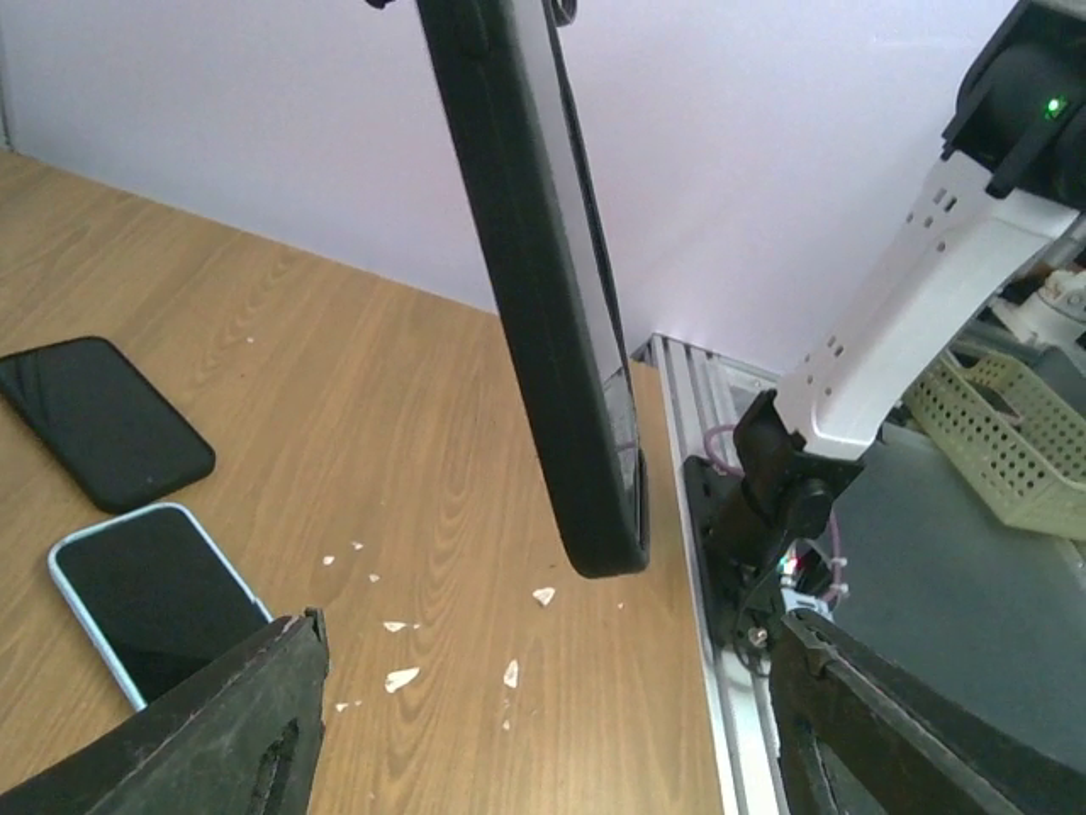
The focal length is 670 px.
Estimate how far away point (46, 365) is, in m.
0.45
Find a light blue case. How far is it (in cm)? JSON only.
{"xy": [65, 586], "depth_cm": 34.8}
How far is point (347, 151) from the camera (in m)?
0.66
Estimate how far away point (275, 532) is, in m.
0.43
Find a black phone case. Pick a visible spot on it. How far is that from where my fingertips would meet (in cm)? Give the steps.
Where the fingertips would meet: pixel (545, 653), depth ~ 9.5 cm
Black phone case: pixel (119, 501), depth ~ 39.6 cm
Ahead = object depth - fingertip depth = 39.6 - 9.5 = 30.1 cm
Right of the fingertips ~ -25.3 cm
Down from the fingertips ~ 1.8 cm
Straight-line distance = sqrt(ahead**2 + right**2 + down**2) = sqrt(30.1**2 + (-25.3)**2 + 1.8**2) = 39.4 cm
